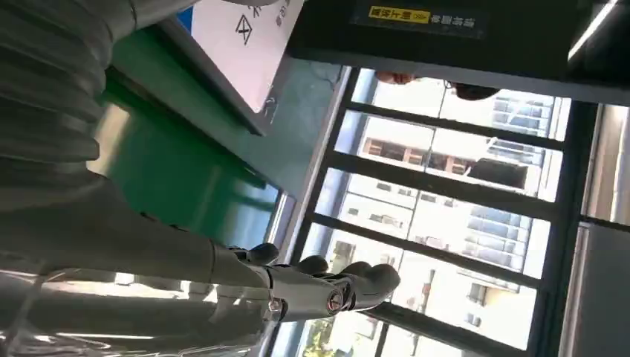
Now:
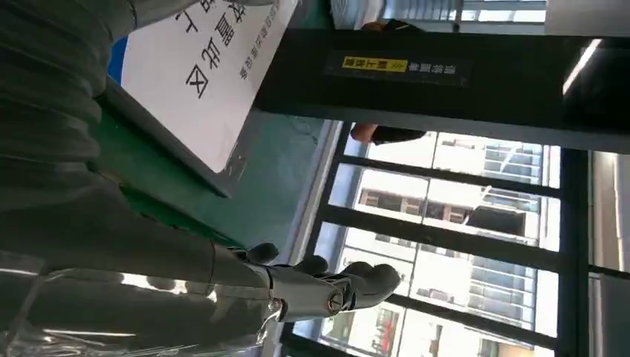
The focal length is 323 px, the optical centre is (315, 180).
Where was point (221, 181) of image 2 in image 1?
[258, 120]
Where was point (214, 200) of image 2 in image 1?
[252, 138]
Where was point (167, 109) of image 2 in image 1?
[222, 55]
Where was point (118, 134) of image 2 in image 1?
[182, 76]
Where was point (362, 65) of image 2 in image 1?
[387, 15]
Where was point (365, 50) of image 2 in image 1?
[390, 1]
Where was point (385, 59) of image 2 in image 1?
[409, 9]
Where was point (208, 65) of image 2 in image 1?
[252, 13]
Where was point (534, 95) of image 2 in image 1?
[544, 49]
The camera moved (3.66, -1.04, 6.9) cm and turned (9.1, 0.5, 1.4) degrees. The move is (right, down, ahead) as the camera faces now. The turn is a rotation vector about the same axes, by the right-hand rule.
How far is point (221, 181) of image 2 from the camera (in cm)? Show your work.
In image 1: (258, 120)
Lens distortion: small
Without the rotation = (258, 120) rotated by (-9.1, -0.5, -1.4) degrees = (255, 173)
Disparity in x = 255 − 221 = 34 px
Pixels from centre = 255 − 315 = -60 px
Depth = (focal length × move right − pixels from centre × move ahead) / disparity = (323 × 3.66 − (-60) × 6.9) / 34 = (1182.18 − (-414)) / 34 = 1596.18 / 34 = 46.9 cm
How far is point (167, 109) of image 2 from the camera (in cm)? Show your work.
In image 1: (222, 55)
Lens distortion: small
Without the rotation = (222, 55) rotated by (-9.1, -0.5, -1.4) degrees = (221, 113)
Disparity in x = 221 − 167 = 54 px
Pixels from centre = 221 − 315 = -94 px
Depth = (focal length × move right − pixels from centre × move ahead) / disparity = (323 × 3.66 − (-94) × 6.9) / 54 = (1182.18 − (-648.6)) / 54 = 1830.78 / 54 = 33.9 cm
